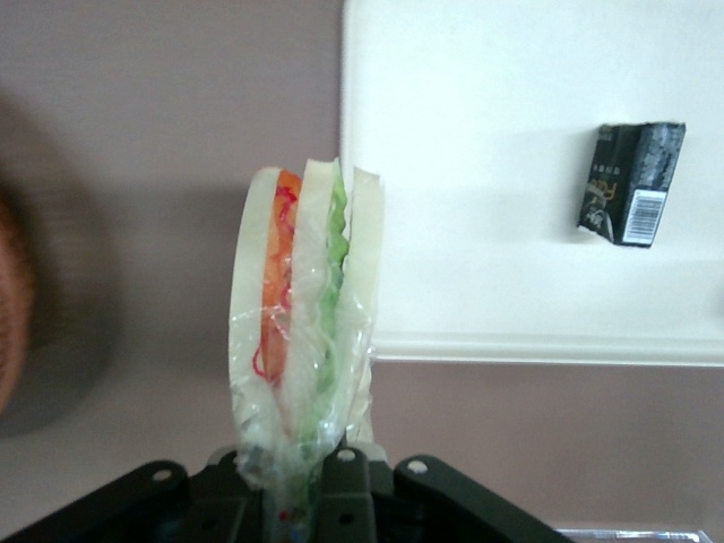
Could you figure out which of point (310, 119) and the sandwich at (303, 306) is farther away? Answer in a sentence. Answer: Point (310, 119) sits farther back.
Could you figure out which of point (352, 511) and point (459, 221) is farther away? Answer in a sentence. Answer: Point (459, 221) sits farther back.
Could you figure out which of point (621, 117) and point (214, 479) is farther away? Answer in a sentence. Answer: Point (621, 117) sits farther back.
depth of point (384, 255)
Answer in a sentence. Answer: Its depth is about 324 mm.
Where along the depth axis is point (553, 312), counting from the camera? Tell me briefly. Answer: Looks like 341 mm.
